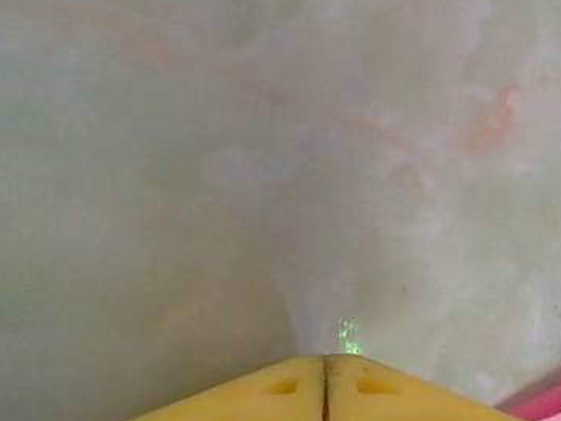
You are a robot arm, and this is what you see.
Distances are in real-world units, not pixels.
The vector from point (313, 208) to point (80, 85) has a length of 1.5in.
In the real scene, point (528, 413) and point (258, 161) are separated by 4.1in, point to point.
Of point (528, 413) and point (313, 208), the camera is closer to point (313, 208).
